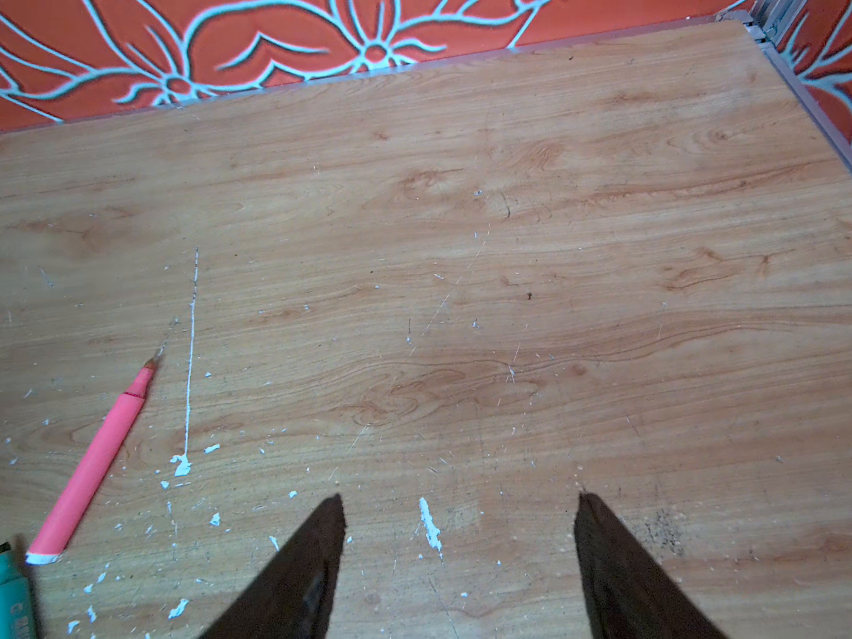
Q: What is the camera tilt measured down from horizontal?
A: About 65 degrees.
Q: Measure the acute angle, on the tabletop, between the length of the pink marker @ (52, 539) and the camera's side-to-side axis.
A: About 74 degrees.
